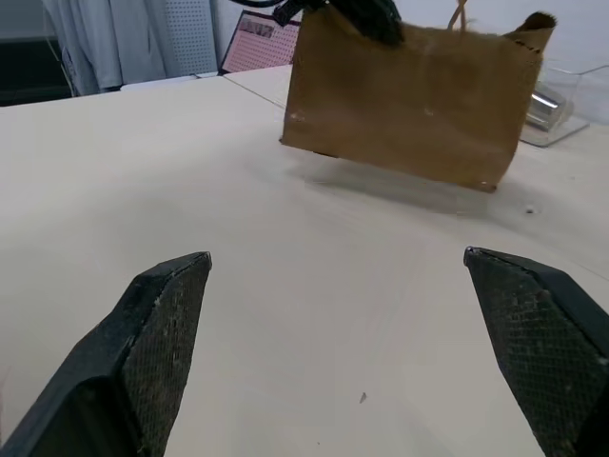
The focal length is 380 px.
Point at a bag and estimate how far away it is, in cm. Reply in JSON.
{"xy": [432, 107], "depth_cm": 32.7}
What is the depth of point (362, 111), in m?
0.343
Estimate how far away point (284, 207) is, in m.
0.359
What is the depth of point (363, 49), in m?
0.314
